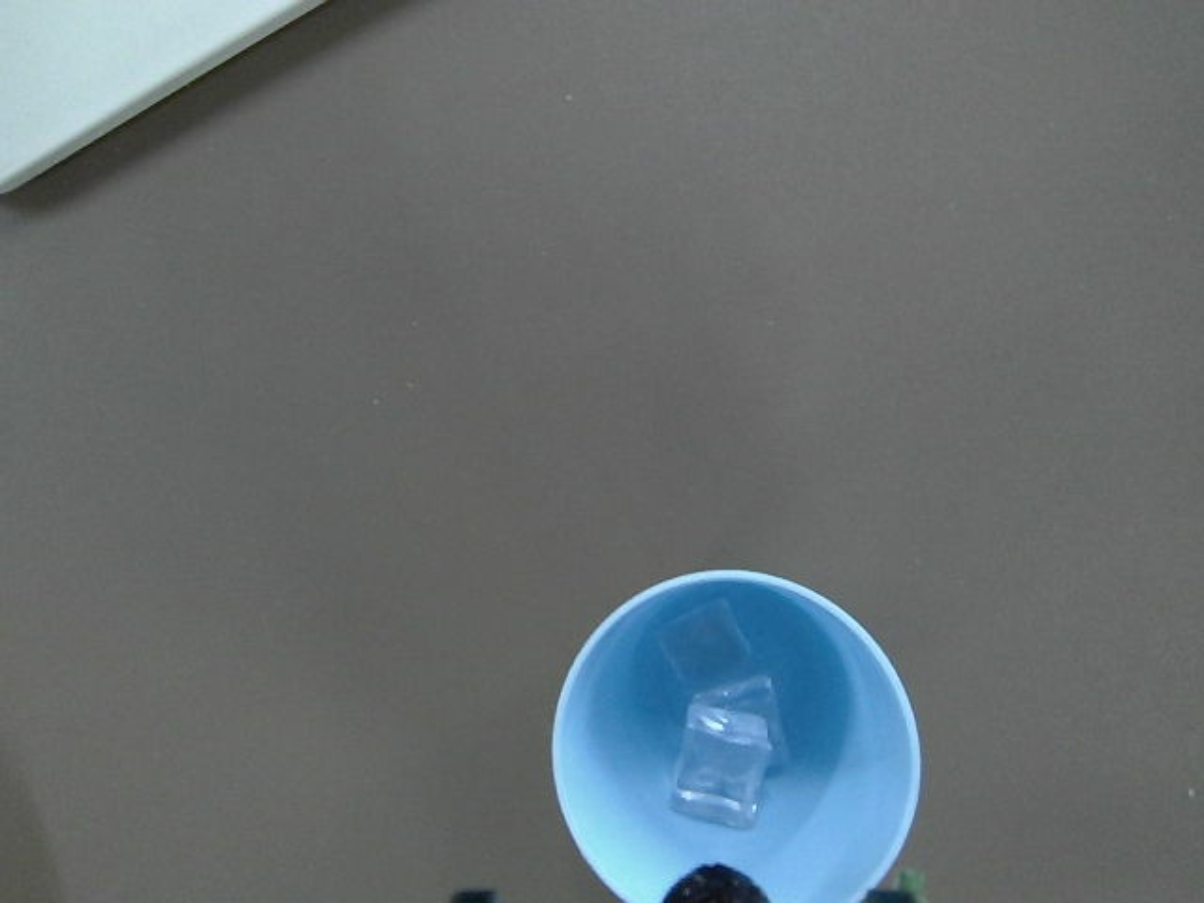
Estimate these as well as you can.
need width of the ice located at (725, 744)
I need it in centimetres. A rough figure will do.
2 cm wide.
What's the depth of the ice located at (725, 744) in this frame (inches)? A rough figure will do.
About 10 in.
